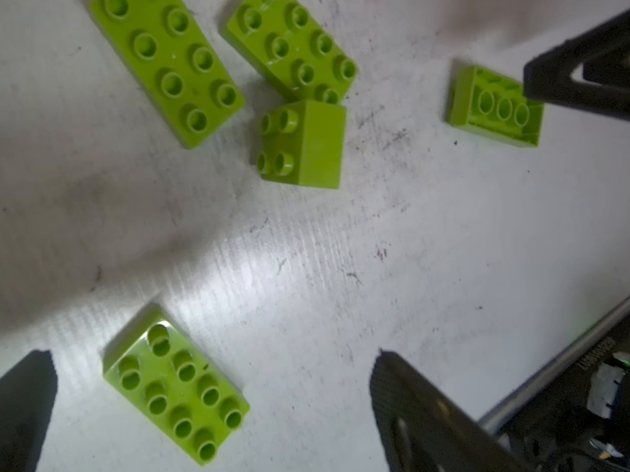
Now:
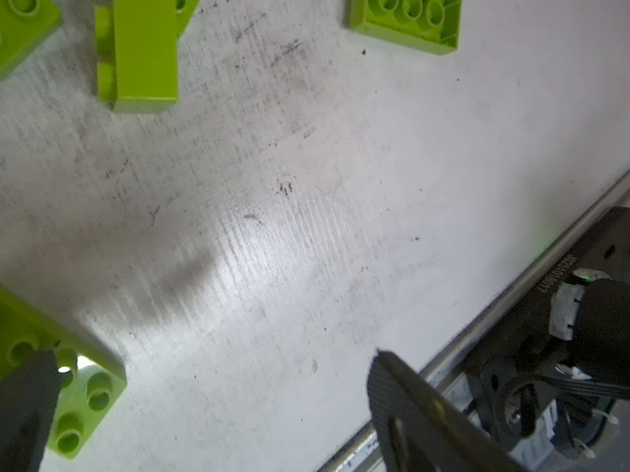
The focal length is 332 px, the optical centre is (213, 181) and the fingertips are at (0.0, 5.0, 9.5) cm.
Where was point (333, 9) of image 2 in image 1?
[436, 105]
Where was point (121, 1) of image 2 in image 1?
[311, 111]
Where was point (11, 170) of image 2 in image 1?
[184, 220]
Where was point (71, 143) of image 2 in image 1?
[229, 201]
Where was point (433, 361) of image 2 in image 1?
[482, 419]
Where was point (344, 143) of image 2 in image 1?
[432, 219]
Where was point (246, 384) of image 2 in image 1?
[330, 419]
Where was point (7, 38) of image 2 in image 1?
[211, 123]
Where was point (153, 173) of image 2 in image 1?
[284, 231]
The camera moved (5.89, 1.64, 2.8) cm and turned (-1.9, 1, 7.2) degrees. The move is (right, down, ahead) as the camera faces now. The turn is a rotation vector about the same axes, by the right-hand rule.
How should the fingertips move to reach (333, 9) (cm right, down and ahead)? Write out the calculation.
Same point in image 1: (436, 105)
Lens distortion: small
Without the rotation = (436, 105) rotated by (1.9, -1, -7.2) degrees = (418, 67)
Parallax in x = 418 - 333 = 85 px
Pixels from centre = 418 - 213 = 205 px
Depth = (focal length * move right - pixels from centre * move ahead) / parallax = (332 * 5.89 - 205 * 2.8) / 85 = (1955.48 - 574) / 85 = 1381.48 / 85 = 16.3 cm
Right of the camera ≈ 6.0 cm
Down from the camera ≈ -8.0 cm
Offset = (right, down, depth) - fingertips = (6.0, -8.0, 16.3) - (0.0, 5.0, 9.5) = (6.0, -13.0, 6.8) cm
Is that point where the fingertips would close? no
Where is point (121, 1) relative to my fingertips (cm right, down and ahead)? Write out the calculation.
Same point in image 1: (311, 111)
Lens distortion: small
Without the rotation = (311, 111) rotated by (1.9, -1, -7.2) degrees = (295, 88)
Parallax in x = 295 - 121 = 174 px
Pixels from centre = 295 - 213 = 82 px
Depth = (focal length * move right - pixels from centre * move ahead) / parallax = (332 * 5.89 - 82 * 2.8) / 174 = (1955.48 - 229.6) / 174 = 1725.88 / 174 = 9.9 cm
Right of the camera ≈ -2.7 cm
Down from the camera ≈ -5.0 cm
Offset = (right, down, depth) - fingertips = (-2.7, -5.0, 9.9) - (0.0, 5.0, 9.5) = (-2.7, -10.0, 0.4) cm
Is that point where the fingertips would close? no
